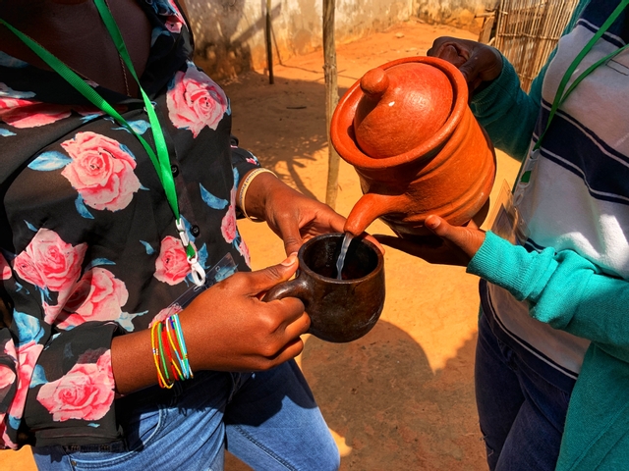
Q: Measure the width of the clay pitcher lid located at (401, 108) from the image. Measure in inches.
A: 4.3 inches
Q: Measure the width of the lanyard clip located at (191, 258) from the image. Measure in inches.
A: 0.5 inches
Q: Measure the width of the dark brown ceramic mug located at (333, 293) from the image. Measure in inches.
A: 4.5 inches
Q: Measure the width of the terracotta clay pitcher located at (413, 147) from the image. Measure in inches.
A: 6.9 inches
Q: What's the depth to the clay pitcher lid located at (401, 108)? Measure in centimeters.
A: 68.5 centimeters
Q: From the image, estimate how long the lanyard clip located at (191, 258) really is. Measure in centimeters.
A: 7.4 centimeters
